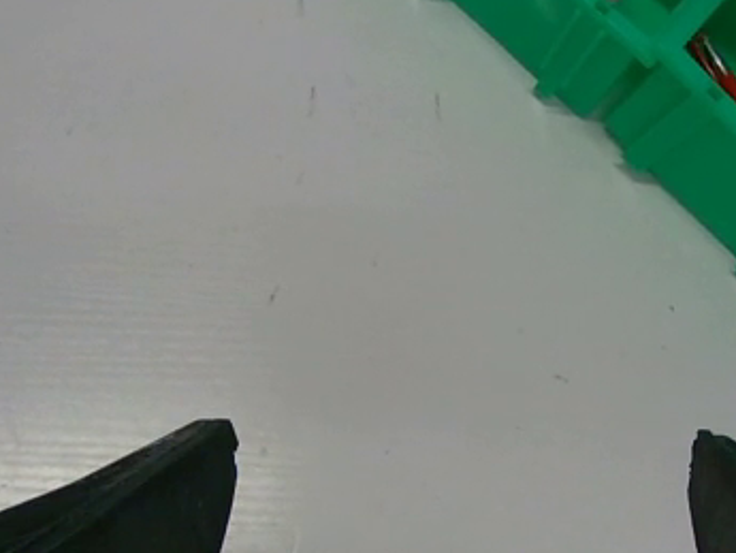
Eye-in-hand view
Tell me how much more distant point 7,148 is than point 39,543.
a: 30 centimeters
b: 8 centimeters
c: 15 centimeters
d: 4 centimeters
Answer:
a
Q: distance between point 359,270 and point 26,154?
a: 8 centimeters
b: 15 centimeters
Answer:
b
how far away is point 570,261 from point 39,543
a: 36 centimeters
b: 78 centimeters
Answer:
a
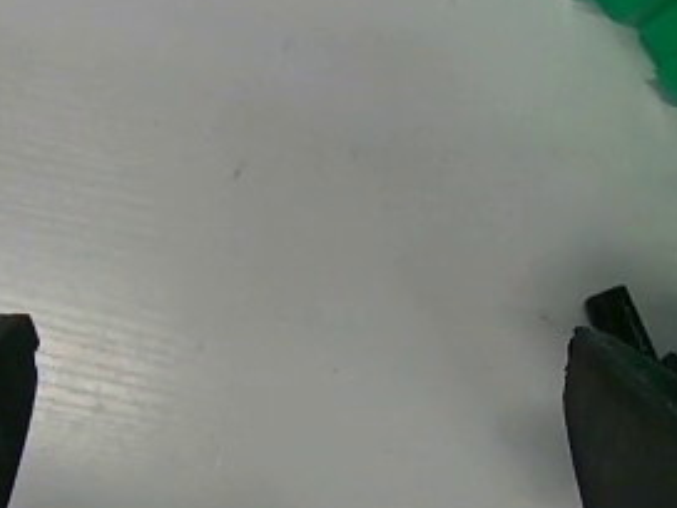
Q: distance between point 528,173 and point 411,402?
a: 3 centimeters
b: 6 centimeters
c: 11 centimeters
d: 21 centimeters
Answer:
c
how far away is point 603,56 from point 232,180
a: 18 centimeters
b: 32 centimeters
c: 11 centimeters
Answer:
a
